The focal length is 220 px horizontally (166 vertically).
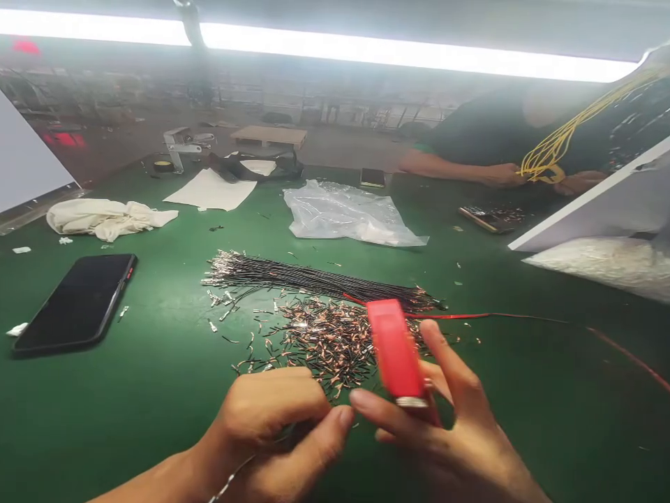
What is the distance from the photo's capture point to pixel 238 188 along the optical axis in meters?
0.53

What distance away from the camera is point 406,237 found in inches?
17.19

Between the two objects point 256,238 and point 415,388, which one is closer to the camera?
point 415,388

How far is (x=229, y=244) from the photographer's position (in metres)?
0.37

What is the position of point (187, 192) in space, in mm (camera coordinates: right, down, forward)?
(-359, -191, 476)

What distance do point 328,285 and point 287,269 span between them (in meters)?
0.07

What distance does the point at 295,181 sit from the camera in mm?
629

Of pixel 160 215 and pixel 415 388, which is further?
pixel 160 215

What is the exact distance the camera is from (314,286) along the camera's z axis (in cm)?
32.7

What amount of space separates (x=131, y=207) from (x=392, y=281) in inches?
19.61

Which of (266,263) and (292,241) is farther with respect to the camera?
(292,241)

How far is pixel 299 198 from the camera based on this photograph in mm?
458

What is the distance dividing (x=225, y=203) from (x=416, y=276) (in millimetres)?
440

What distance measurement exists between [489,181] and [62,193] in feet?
3.71

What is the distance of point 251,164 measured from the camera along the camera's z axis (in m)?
0.65

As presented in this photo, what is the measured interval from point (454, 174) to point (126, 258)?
0.92m

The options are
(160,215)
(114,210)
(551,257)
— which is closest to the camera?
(114,210)

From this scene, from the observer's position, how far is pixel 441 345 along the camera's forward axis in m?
0.17

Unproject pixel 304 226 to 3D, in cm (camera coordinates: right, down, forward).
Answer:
(-6.1, -6.4, 42.1)

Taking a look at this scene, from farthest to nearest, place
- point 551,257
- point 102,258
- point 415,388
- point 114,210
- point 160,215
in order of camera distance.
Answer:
point 551,257 → point 160,215 → point 114,210 → point 102,258 → point 415,388

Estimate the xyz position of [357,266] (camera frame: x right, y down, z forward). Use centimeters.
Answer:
(3.5, 3.3, 39.3)

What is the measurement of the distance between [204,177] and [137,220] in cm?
30.3

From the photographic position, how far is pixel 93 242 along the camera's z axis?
0.31 metres
